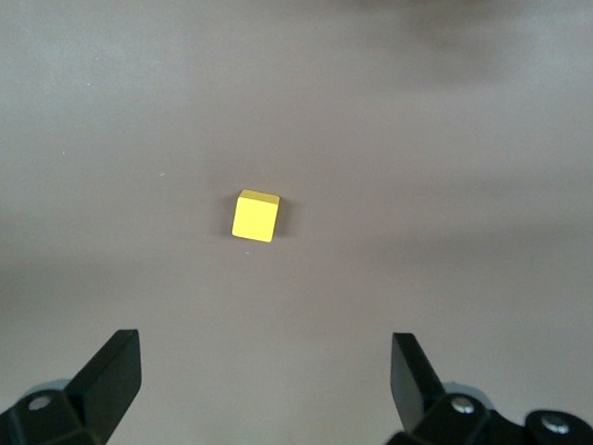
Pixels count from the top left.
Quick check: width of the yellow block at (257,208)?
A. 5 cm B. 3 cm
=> A
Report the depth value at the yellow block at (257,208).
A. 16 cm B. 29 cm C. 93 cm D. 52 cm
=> D
